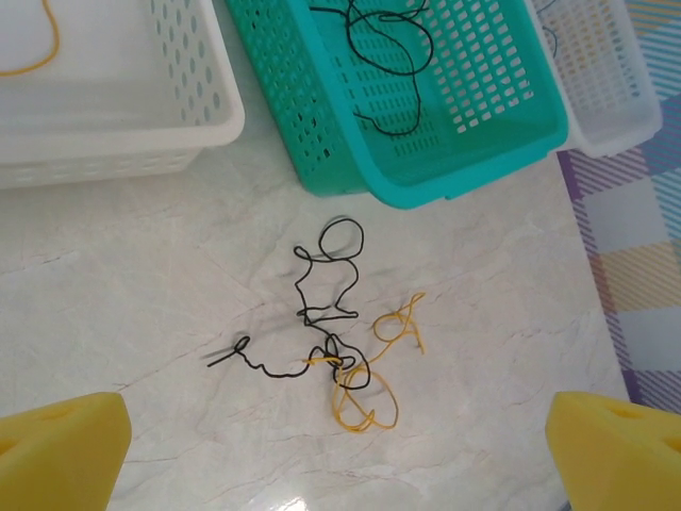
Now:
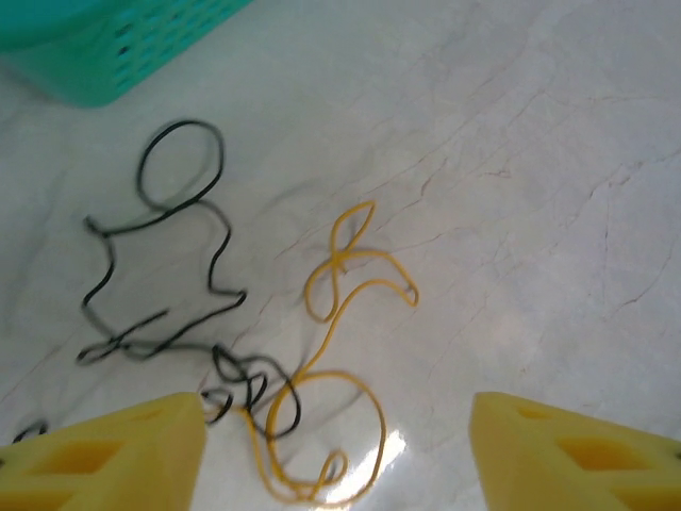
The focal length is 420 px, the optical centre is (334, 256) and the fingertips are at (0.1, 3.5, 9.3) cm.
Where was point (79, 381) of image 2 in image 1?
[267, 324]
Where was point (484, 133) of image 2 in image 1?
[471, 282]
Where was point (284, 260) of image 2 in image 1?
[368, 305]
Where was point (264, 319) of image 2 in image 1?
[352, 331]
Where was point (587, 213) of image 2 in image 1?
[508, 345]
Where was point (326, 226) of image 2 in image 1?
[392, 297]
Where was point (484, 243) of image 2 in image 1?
[457, 338]
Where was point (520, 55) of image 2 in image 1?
[497, 249]
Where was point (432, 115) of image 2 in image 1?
[450, 262]
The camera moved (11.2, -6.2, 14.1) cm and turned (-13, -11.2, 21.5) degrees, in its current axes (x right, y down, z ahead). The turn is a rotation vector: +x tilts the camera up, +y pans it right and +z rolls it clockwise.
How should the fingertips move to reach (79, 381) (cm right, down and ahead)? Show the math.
Match in image 1: (267, 324)
Lens distortion: small
Without the rotation = (267, 324) rotated by (13, 11.2, -21.5) degrees = (360, 234)
Disparity in x = 360 − 79 = 281 px
Pixels from centre = 360 − 334 = 26 px
Depth = (focal length × move right − pixels from centre × move ahead) / disparity = (420 × 11.2 − 26 × 14.1) / 281 = (4704 − 366.6) / 281 = 4337.4 / 281 = 15.4 cm
Right of the camera ≈ -9.5 cm
Down from the camera ≈ 4.6 cm
From the fingertips = (right, down, depth) − fingertips = (-9.5, 4.6, 15.4) − (0.1, 3.5, 9.3) = (-9.6, 1.1, 6.1) cm
Between the fingers? no
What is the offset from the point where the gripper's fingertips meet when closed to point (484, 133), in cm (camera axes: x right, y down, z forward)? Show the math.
Match in image 1: (471, 282)
Lens distortion: small
Without the rotation = (471, 282) rotated by (13, 11.2, -21.5) degrees = (554, 111)
Disparity in x = 554 − 484 = 70 px
Pixels from centre = 554 − 334 = 220 px
Depth = (focal length × move right − pixels from centre × move ahead) / disparity = (420 × 11.2 − 220 × 14.1) / 70 = (4704 − 3102) / 70 = 1602 / 70 = 22.9 cm
Right of the camera ≈ 8.3 cm
Down from the camera ≈ -6.8 cm
From the fingertips = (right, down, depth) − fingertips = (8.3, -6.8, 22.9) − (0.1, 3.5, 9.3) = (8.2, -10.3, 13.6) cm
Between the fingers? no
